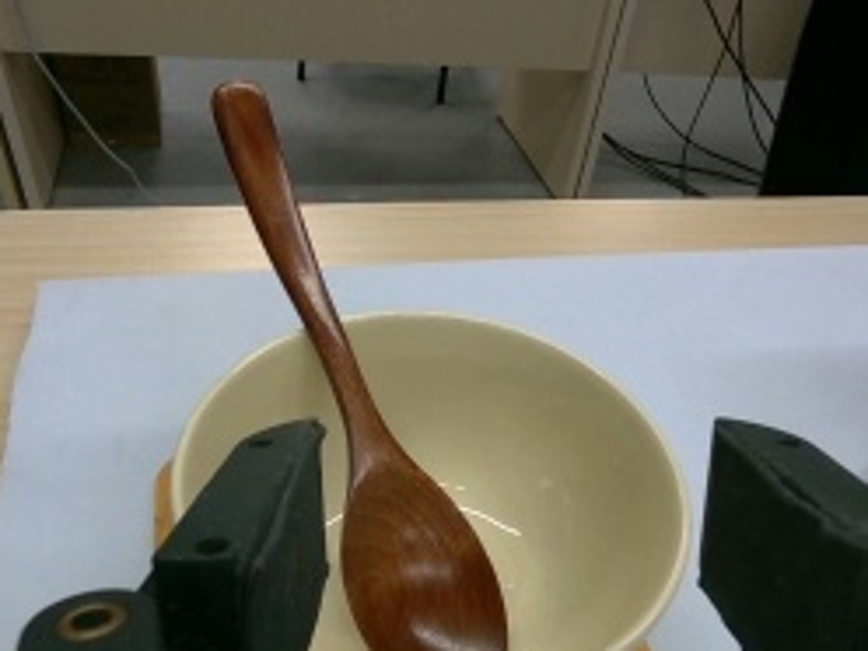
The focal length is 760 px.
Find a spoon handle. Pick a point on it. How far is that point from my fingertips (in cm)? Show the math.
Where the fingertips would meet: at (517, 471), depth ≈ 11.4 cm
Spoon handle: at (239, 106), depth ≈ 21.3 cm
Ahead = object depth - fingertip depth = 21.3 - 11.4 = 9.9 cm
Right of the fingertips ≈ -7.0 cm
Down from the fingertips ≈ -9.6 cm
Straight-line distance = √(ahead² + right² + down²) = √(9.9² + (-7.0)² + (-9.6)²) = 15.5 cm
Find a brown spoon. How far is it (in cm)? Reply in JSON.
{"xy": [421, 586], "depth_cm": 19.4}
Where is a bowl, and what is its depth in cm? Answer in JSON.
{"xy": [530, 435], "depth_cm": 23.0}
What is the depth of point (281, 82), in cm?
223.4
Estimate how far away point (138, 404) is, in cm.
28.2
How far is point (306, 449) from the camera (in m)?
0.094
